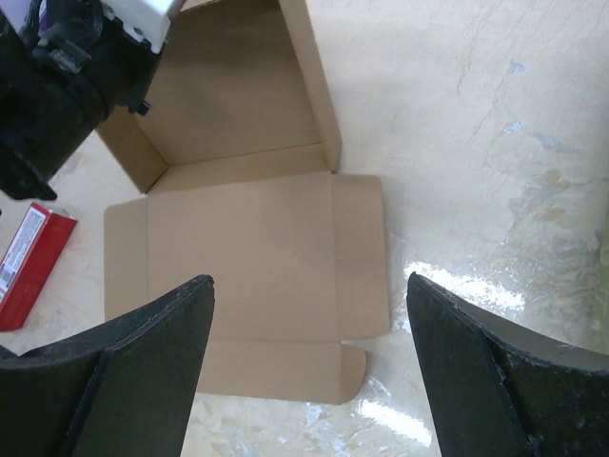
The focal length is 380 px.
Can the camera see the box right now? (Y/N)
Y
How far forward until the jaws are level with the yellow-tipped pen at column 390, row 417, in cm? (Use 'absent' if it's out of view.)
absent
